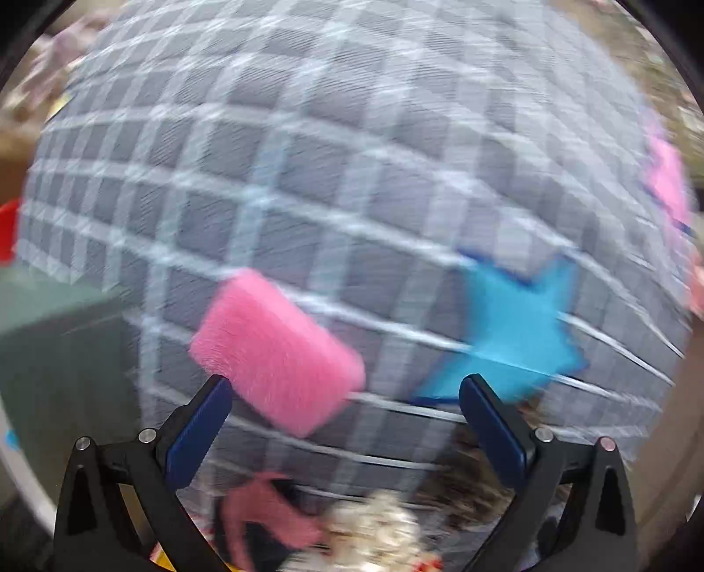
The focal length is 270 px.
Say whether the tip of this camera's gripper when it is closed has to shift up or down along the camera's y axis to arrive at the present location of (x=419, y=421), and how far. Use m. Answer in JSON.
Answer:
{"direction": "down", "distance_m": 0.025}

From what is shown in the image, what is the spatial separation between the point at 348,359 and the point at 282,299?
0.038 m

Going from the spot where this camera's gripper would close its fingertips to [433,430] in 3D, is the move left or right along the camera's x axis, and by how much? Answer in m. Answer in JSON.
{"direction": "right", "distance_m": 0.045}

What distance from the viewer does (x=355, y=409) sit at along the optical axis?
11.8 cm

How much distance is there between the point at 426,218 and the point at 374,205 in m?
0.022

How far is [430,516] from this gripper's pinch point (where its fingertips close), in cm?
12.8

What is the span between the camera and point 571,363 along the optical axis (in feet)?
0.393

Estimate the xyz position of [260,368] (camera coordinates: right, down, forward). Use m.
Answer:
(-0.037, 0.031, 0.113)

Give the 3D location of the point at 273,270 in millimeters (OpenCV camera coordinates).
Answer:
(-29, -12, 106)

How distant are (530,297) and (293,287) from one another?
0.113 meters

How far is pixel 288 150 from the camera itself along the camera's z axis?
9.8 cm

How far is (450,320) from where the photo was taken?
0.368 ft

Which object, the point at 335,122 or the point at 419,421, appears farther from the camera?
the point at 419,421

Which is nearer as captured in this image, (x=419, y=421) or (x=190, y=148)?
(x=190, y=148)

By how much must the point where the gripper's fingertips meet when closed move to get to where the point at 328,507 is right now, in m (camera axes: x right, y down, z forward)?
(-0.010, 0.095, 0.001)

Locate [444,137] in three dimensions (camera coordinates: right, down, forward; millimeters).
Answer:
(44, -72, 98)

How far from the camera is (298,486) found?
12.6 centimetres

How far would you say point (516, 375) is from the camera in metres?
0.119

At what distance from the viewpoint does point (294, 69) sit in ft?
0.296

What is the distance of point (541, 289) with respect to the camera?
0.111m

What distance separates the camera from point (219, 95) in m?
0.090

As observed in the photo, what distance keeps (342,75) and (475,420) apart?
0.505 ft

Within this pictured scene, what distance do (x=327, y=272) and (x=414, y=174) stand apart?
5.5 centimetres

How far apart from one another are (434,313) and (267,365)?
76 mm
